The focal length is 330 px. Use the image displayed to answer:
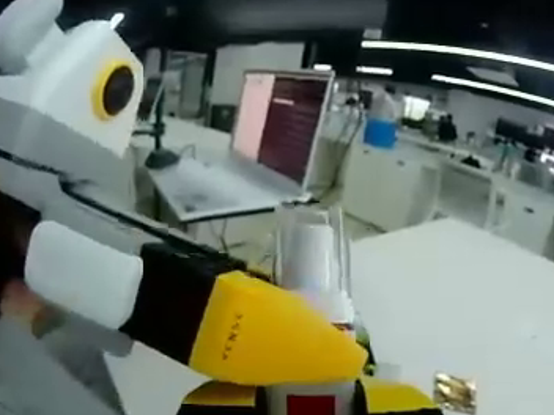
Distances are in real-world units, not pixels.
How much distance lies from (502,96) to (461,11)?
6.058ft

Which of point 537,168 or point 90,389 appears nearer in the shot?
point 90,389

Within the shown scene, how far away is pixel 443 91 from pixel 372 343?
18.350 ft

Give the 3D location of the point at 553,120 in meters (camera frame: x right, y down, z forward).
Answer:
(4.107, -1.439, 3.639)

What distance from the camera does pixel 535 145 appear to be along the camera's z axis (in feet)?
12.46

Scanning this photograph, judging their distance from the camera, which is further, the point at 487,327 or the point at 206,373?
the point at 487,327

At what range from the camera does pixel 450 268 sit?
0.72m

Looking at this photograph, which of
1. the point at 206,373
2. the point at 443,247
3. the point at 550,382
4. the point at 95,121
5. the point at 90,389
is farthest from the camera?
the point at 443,247

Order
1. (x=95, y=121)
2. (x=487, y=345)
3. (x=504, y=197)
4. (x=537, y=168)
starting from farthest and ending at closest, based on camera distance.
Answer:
(x=537, y=168)
(x=504, y=197)
(x=487, y=345)
(x=95, y=121)

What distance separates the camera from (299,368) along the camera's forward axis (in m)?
0.08

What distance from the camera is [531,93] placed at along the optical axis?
381.5 centimetres

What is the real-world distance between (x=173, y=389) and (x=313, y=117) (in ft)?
1.66

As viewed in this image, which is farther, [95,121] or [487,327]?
[487,327]

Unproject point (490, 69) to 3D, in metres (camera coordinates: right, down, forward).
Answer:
(3.325, -2.302, 4.219)

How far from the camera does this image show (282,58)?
3.97 meters

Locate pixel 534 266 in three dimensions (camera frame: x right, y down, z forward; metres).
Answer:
(0.777, 0.169, 0.780)

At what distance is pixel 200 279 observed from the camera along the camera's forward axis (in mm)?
80

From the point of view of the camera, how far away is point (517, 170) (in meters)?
3.41

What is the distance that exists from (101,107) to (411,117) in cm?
561.0

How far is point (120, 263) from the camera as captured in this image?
0.08m

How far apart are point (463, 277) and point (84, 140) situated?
779mm

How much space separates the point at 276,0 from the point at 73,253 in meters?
0.67

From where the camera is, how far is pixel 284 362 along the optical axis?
8.2 centimetres
